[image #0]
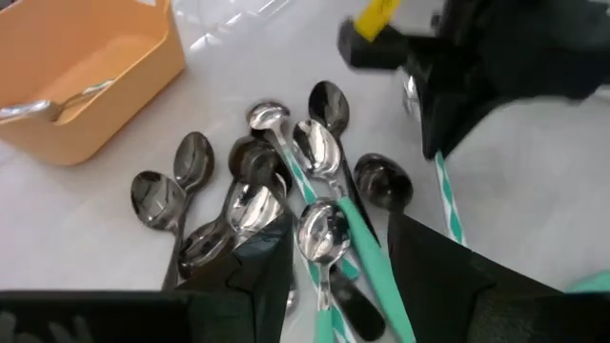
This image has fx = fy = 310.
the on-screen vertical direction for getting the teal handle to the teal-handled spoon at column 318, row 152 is up
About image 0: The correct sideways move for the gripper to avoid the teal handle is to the left.
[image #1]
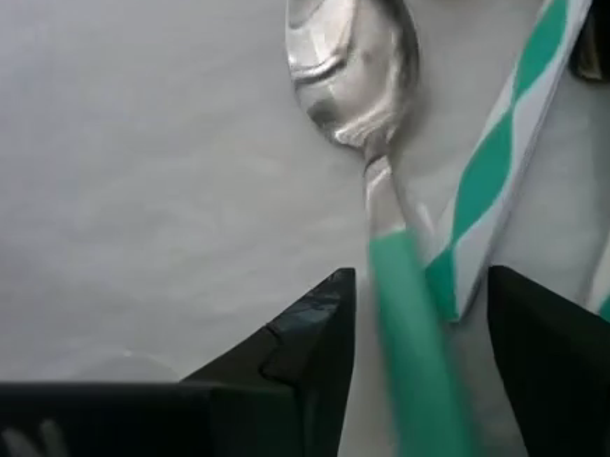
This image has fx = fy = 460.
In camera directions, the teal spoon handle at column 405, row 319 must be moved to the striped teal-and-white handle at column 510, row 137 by 23 mm to the right, 40 mm up and 2 mm forward.
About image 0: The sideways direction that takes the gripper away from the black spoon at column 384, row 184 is left.
